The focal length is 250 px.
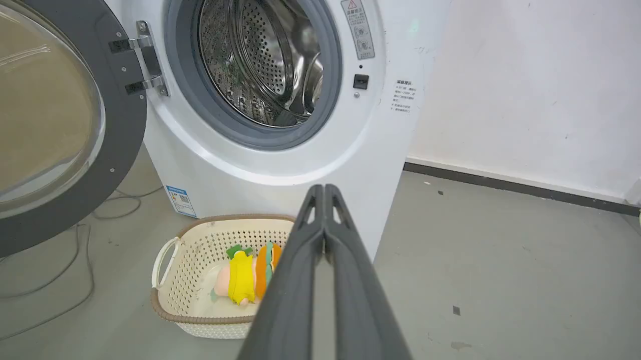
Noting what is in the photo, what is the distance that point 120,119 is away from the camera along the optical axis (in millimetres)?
453

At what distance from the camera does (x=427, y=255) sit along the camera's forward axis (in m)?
0.704

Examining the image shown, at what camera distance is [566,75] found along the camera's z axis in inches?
27.07

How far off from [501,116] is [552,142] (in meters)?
0.207

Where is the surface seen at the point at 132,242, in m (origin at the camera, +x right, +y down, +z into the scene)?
(-0.546, 0.188, 0.707)

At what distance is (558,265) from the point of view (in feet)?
2.242

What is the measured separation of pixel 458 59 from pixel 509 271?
0.640 metres

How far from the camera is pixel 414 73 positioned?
0.345 metres

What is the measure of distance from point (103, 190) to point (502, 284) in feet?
3.152

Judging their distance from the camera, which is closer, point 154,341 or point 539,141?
point 154,341

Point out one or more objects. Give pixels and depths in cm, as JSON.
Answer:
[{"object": "white wall", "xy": [525, 90], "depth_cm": 74.0}]

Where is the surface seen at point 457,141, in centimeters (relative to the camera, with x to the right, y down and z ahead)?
(50.6, -13.6, 88.6)

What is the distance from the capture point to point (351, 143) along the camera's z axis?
1.503 ft

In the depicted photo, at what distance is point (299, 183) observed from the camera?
1.742 feet

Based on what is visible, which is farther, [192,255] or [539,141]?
[539,141]

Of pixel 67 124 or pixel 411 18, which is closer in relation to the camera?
pixel 411 18

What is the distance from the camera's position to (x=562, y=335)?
53.1cm

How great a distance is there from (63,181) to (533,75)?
117.6cm
